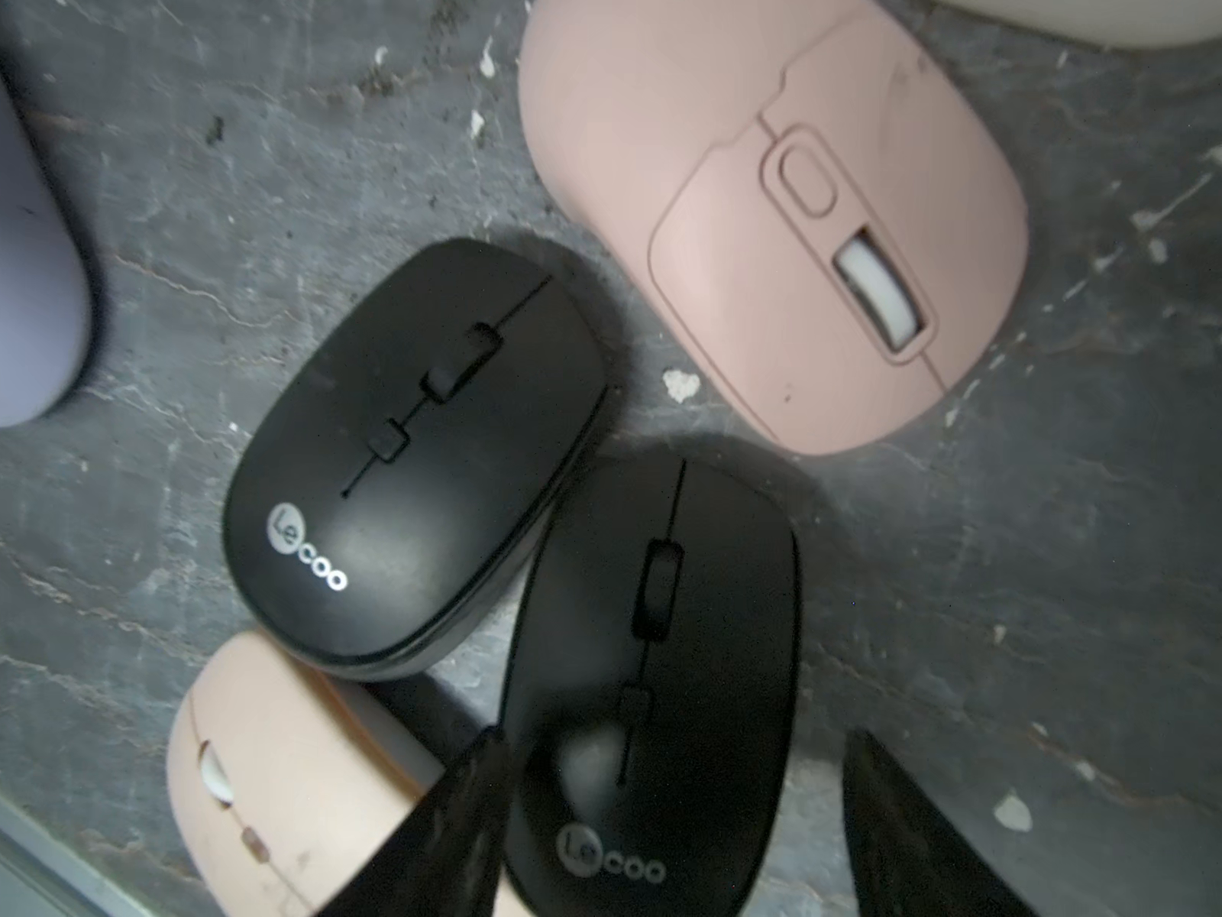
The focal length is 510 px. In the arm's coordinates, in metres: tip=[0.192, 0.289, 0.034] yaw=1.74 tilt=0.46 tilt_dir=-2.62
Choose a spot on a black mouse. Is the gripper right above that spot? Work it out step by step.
Black mouse: pixel (657, 676)
Spot straight below the gripper: (685, 751)
Error right in the image ~ -0.006 m
Error up in the image ~ 0.012 m
Image right, in the arm's axes = (cos(yaw), sin(yaw)) = (cos(1.74), sin(1.74)) = (-0.168, 0.986)
Image up, in the arm's axes = (-sin(yaw), cos(yaw)) = (-0.986, -0.168)
Move = error right * image right + error up * image up = -0.006 * (-0.168, 0.986) + 0.012 * (-0.986, -0.168) = (-0.011, -0.008) m
New position = tip + move = (0.192, 0.289) + (-0.011, -0.008) = (0.181, 0.281) m
Length of the move = sqrt((-0.011)**2 + (-0.008)**2) = 0.014 m
Lined up (within 0.02 m)? 0.014 < 0.02, so yes
